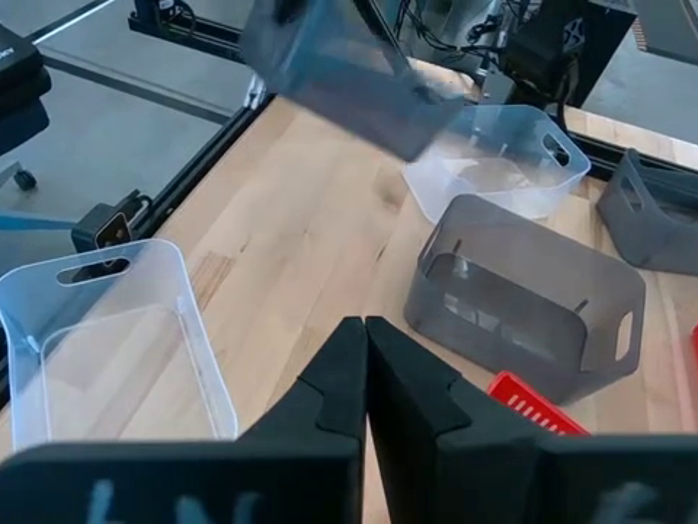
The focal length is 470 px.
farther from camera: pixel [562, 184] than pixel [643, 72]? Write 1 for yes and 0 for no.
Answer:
0
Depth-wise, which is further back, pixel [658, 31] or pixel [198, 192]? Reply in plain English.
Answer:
It's pixel [658, 31].
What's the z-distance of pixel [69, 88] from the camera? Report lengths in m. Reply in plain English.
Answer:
I'd estimate 2.18 m.
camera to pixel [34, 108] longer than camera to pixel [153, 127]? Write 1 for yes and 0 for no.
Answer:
0
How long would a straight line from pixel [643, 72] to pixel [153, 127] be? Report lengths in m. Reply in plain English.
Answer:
About 2.91 m.
